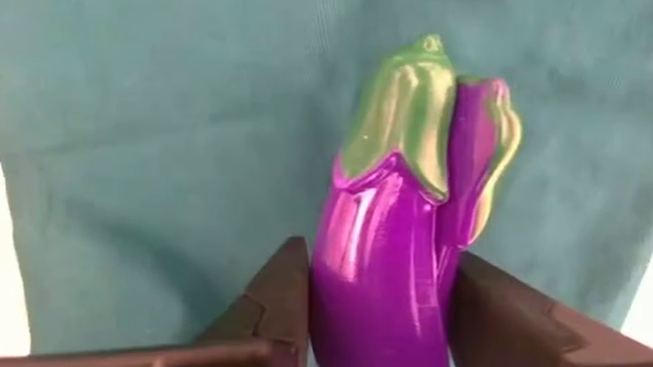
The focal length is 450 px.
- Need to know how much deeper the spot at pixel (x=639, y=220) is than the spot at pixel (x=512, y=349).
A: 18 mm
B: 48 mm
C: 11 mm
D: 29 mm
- B: 48 mm
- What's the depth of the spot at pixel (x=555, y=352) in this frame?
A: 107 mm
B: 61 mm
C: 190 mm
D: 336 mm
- B: 61 mm
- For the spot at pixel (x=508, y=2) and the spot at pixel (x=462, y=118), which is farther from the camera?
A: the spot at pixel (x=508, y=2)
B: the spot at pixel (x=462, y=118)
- A: the spot at pixel (x=508, y=2)
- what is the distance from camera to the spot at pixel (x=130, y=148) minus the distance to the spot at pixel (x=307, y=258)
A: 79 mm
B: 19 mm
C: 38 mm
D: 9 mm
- C: 38 mm
